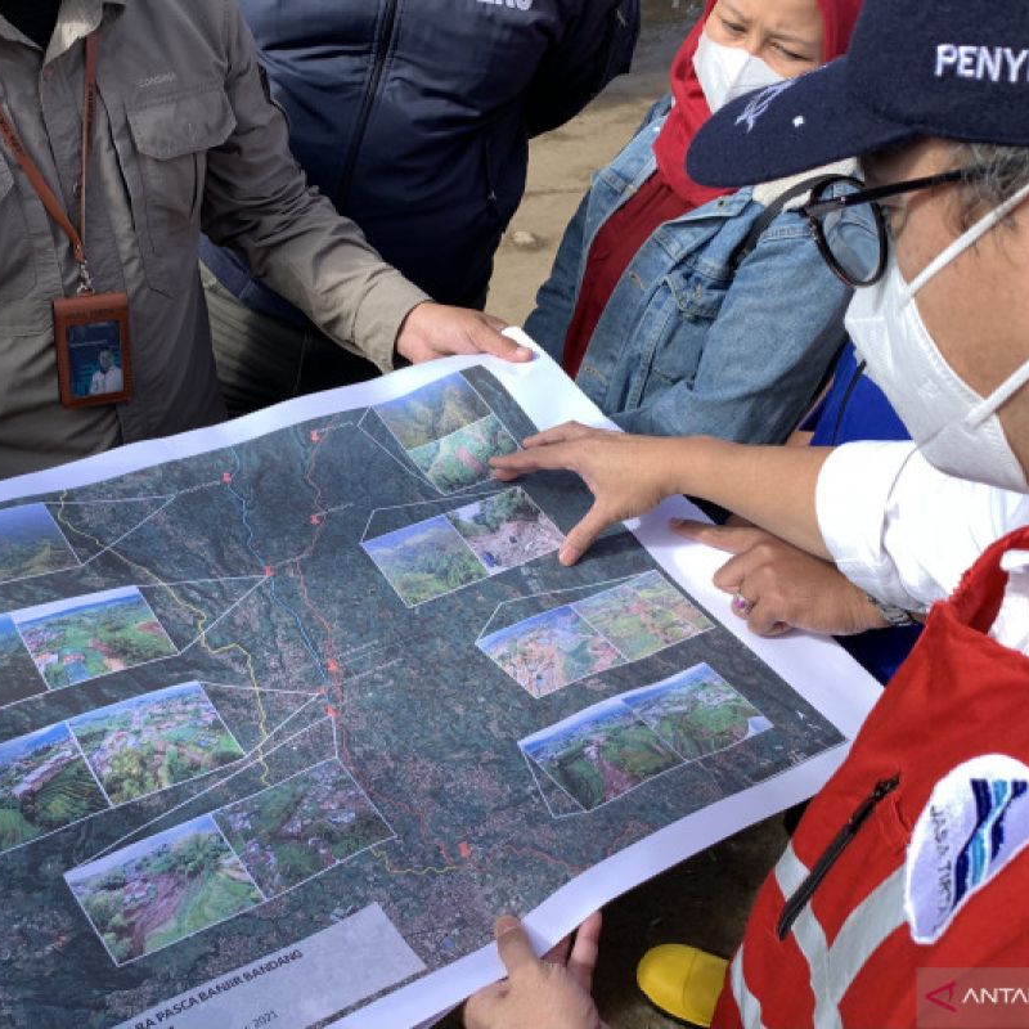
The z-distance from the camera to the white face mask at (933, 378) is 93 centimeters.
